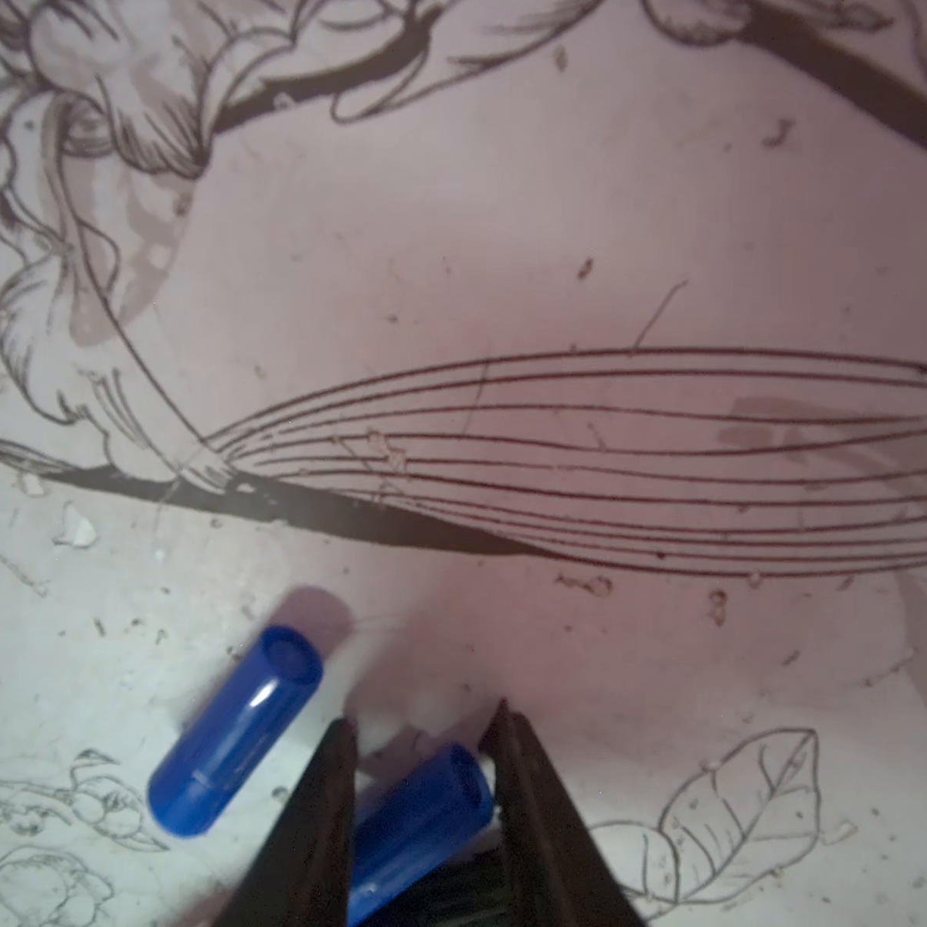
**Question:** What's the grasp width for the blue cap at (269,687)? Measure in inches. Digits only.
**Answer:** 0.5

